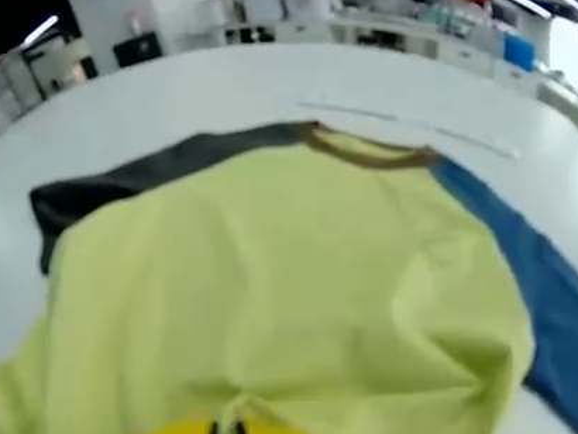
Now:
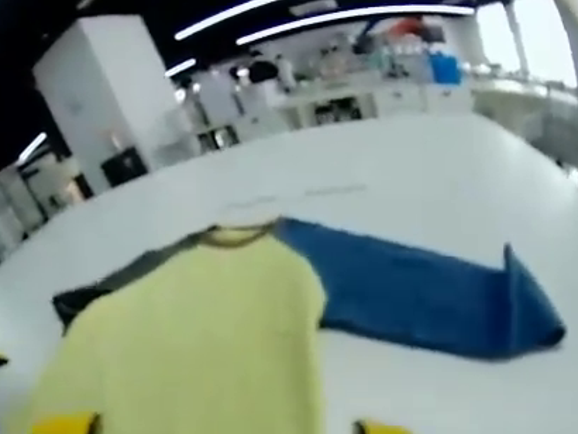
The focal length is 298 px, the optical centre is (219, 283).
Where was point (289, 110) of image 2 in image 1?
[337, 29]
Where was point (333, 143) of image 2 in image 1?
[436, 75]
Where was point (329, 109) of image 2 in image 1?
[371, 40]
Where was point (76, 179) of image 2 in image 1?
[83, 62]
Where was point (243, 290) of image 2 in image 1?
[416, 279]
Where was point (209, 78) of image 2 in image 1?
out of view
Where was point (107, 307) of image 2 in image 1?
[111, 238]
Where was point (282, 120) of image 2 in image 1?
[330, 35]
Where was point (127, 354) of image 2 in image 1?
[159, 373]
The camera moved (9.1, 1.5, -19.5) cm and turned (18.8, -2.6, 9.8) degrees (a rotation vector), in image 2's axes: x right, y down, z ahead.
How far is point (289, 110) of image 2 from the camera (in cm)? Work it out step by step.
In image 1: (337, 29)
Lens distortion: too large to triangulate
Depth ≈ 233.9 cm
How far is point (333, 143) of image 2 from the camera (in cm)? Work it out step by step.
In image 1: (436, 75)
Lens distortion: too large to triangulate
Depth ≈ 66.1 cm
